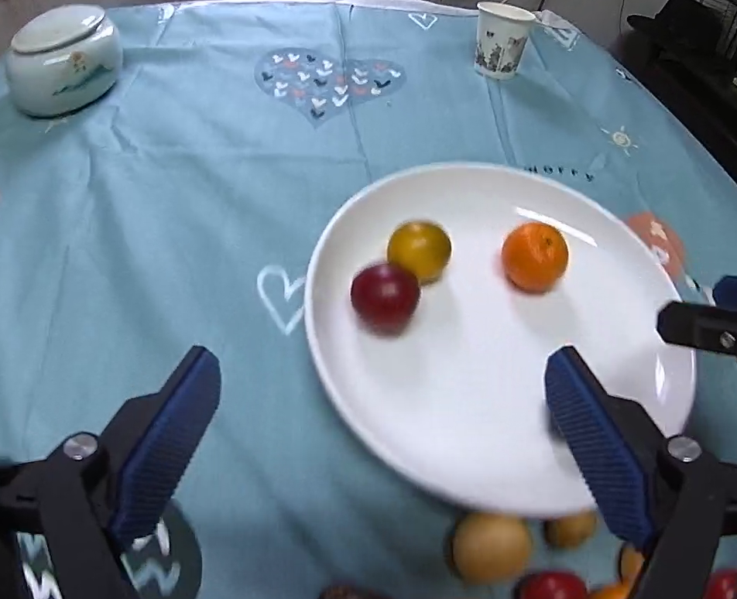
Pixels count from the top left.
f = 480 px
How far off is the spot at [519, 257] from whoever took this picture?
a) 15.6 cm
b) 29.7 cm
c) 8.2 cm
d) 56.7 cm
b)
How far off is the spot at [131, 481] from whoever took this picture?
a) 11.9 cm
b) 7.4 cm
b)
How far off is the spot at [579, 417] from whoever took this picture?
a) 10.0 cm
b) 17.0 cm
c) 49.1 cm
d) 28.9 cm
a)
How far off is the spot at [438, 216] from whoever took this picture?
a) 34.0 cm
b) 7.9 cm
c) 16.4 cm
a)
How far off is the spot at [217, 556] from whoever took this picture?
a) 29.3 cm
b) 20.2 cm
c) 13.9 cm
b)
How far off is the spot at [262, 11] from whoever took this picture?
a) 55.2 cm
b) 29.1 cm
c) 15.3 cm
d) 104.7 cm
a)
